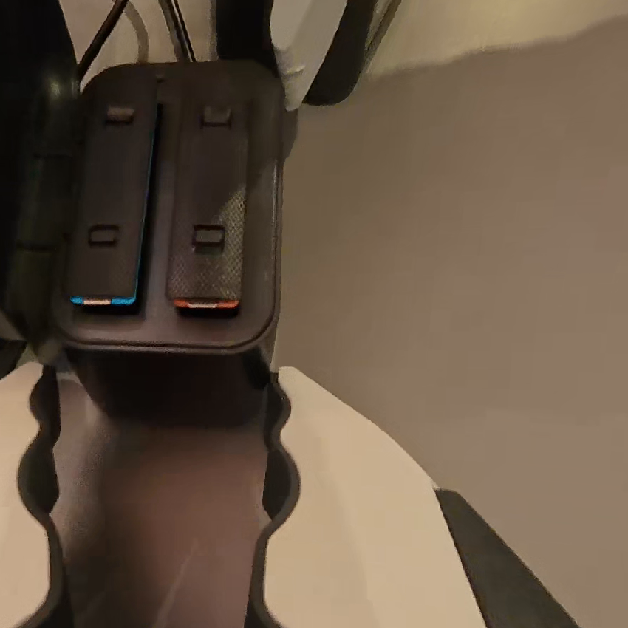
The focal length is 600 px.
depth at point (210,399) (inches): 5.2
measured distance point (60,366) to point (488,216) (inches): 5.2
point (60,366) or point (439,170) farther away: point (439,170)
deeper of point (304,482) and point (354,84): point (354,84)
